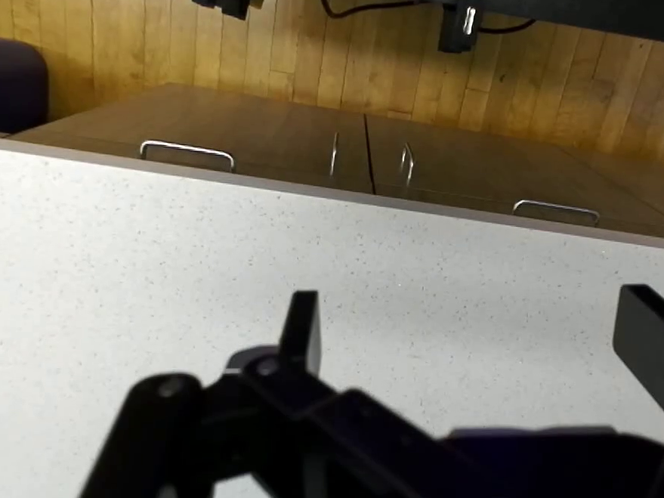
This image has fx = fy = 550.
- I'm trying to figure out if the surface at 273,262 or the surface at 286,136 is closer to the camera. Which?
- the surface at 273,262
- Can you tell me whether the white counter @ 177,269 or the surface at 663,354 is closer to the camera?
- the surface at 663,354
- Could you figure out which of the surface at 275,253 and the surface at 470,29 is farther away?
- the surface at 470,29
